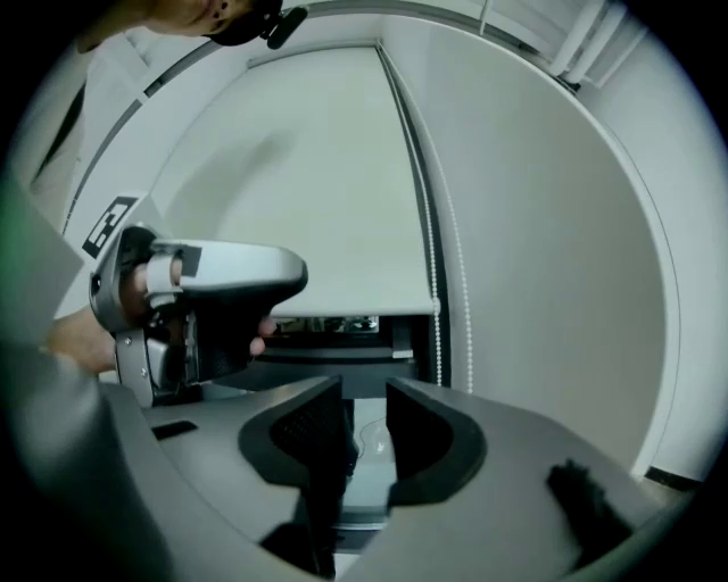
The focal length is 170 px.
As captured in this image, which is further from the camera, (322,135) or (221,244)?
(322,135)

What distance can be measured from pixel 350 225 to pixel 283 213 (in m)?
0.117

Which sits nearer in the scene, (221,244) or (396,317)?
(221,244)

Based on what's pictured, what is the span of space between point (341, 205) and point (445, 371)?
0.293 m

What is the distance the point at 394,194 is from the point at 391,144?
0.127 meters

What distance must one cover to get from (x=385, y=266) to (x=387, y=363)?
0.161 metres

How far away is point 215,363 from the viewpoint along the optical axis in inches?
4.21

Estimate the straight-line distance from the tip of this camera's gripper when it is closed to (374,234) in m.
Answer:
0.186

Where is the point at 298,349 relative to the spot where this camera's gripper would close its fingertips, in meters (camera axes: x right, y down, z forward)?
(-0.110, 0.051, 0.173)

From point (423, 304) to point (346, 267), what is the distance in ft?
0.374

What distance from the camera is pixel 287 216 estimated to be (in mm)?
250

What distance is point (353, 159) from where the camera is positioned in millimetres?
261

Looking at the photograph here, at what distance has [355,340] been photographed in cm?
30.1

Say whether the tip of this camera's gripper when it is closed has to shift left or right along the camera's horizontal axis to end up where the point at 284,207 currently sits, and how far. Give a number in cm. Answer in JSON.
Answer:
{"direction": "left", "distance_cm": 12.6}

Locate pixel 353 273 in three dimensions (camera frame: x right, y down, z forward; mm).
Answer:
(-17, -23, 229)

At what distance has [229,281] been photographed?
0.283 ft

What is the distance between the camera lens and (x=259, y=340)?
128 mm

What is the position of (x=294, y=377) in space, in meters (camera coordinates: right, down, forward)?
(-0.127, 0.156, 0.273)

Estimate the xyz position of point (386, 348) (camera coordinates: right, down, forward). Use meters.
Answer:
(0.034, 0.096, 0.274)

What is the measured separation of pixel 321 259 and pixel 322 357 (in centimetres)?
16.4

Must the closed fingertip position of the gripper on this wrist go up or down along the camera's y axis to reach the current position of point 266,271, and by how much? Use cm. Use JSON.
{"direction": "up", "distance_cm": 6.5}

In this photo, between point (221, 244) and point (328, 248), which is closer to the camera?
point (221, 244)

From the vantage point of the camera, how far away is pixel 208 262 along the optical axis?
8.0 centimetres

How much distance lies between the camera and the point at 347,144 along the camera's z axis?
0.269 metres

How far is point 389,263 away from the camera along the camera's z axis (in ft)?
0.751
